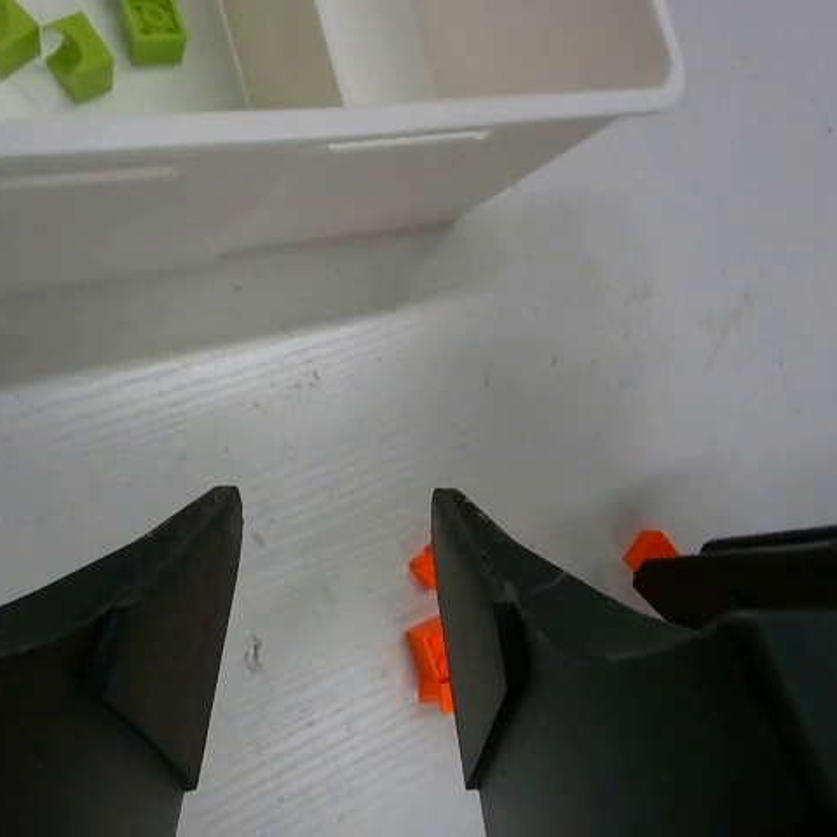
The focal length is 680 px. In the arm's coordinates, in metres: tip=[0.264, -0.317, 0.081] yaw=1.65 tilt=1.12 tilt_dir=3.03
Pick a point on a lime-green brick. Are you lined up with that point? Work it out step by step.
Lime-green brick: pixel (82, 65)
Spot straight below the gripper: (266, 522)
Offset right in the picture ≈ -0.064 m
Offset up in the picture ≈ 0.128 m
Picture right, in the arm's axes = (cos(yaw), sin(yaw)) = (cos(1.65), sin(1.65)) = (-0.079, 0.997)
Picture up, in the arm's axes = (-sin(yaw), cos(yaw)) = (-0.997, -0.079)
Move = offset right · picture right + offset up · picture up = -0.064 · (-0.079, 0.997) + 0.128 · (-0.997, -0.079) = (-0.123, -0.074) m
New position = tip + move = (0.264, -0.317) + (-0.123, -0.074) = (0.141, -0.391) m
Length of the move = √((-0.123)² + (-0.074)²) = 0.144 m
Lined up (within 0.02 m)? 0.144 ≥ 0.02, so no
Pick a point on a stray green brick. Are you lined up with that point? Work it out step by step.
Stray green brick: pixel (156, 51)
Spot straight below the gripper: (266, 522)
Offset right in the picture ≈ -0.044 m
Offset up in the picture ≈ 0.145 m
Picture right, in the arm's axes = (cos(yaw), sin(yaw)) = (cos(1.65), sin(1.65)) = (-0.079, 0.997)
Picture up, in the arm's axes = (-sin(yaw), cos(yaw)) = (-0.997, -0.079)
Move = offset right · picture right + offset up · picture up = -0.044 · (-0.079, 0.997) + 0.145 · (-0.997, -0.079) = (-0.141, -0.055) m
New position = tip + move = (0.264, -0.317) + (-0.141, -0.055) = (0.123, -0.372) m
Length of the move = √((-0.141)² + (-0.055)²) = 0.151 m
Lined up (within 0.02 m)? 0.151 ≥ 0.02, so no
